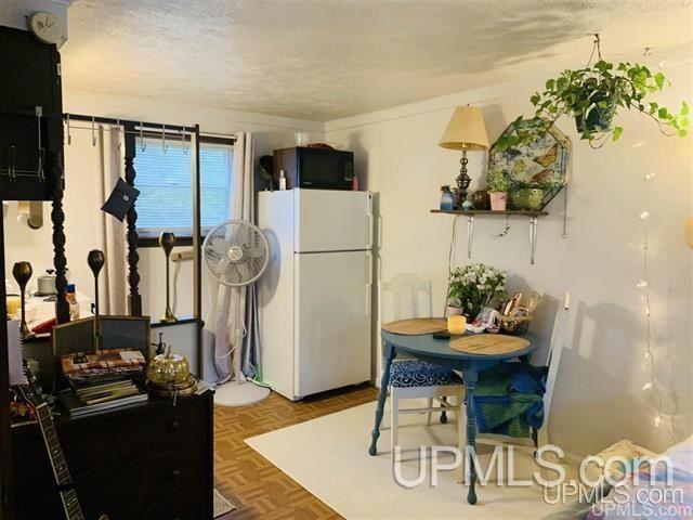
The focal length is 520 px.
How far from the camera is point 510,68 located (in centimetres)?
281

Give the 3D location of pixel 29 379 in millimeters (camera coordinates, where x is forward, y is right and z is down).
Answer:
(1770, -1085, 410)

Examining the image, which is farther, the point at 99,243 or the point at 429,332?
the point at 99,243

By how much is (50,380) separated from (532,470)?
245 centimetres

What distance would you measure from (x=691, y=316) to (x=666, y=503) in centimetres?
141

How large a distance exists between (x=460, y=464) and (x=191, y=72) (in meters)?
2.65

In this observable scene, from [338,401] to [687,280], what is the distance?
245cm

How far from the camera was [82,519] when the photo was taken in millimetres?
1720

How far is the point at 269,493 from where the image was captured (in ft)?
8.75

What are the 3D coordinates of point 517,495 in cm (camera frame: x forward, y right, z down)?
(263, 87, 120)

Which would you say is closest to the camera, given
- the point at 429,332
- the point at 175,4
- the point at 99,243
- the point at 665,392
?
the point at 175,4

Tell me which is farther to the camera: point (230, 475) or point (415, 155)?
point (415, 155)

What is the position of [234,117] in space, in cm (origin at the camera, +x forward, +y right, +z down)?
(411, -89, -113)

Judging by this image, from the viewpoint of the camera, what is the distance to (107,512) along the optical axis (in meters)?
1.90

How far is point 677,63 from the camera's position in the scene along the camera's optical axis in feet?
7.97

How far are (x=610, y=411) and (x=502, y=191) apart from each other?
1331 millimetres

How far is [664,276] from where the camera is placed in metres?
2.52

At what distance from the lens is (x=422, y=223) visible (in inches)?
149

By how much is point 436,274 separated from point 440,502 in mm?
1584

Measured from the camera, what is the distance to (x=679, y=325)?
2477mm

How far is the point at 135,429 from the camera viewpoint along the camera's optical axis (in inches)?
76.2

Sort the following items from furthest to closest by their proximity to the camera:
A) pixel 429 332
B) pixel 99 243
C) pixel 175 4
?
pixel 99 243, pixel 429 332, pixel 175 4

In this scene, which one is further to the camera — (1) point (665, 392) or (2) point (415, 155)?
(2) point (415, 155)
